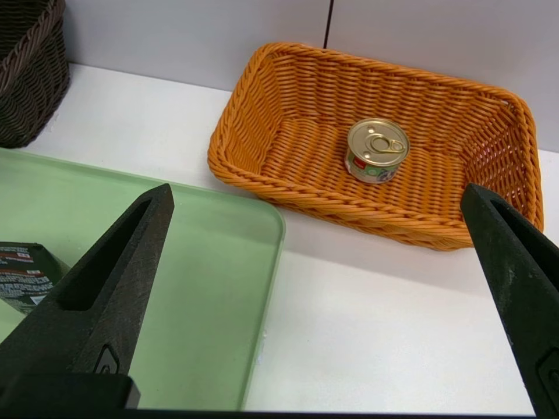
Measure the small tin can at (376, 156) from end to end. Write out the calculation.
Physical size: about 7.5 cm
Edges: (374, 183), (381, 118)
Apparent size = sqrt((381 - 374)^2 + (183 - 118)^2) = 65 px
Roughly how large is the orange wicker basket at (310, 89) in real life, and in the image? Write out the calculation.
Physical size: about 29.7 cm
Edges: (223, 113), (539, 185)
Apparent size = sqrt((539 - 223)^2 + (185 - 113)^2) = 324 px
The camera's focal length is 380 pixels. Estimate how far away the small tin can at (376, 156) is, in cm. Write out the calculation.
Depth = focal length * physical size / apparent size = 380 * 7.5 / 65 = 43.8 cm
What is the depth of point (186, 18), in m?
0.430
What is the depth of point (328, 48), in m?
0.425
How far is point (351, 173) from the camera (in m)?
0.418
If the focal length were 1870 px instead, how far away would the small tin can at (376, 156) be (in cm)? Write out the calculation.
Depth = focal length * physical size / apparent size = 1870 * 7.5 / 65 = 215.8 cm
